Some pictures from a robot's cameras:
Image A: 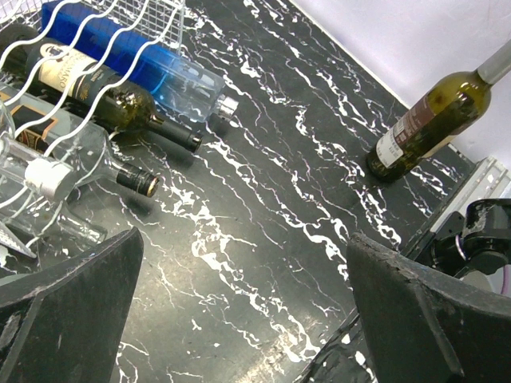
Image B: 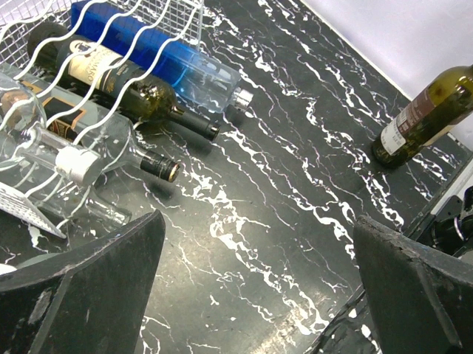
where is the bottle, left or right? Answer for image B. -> right
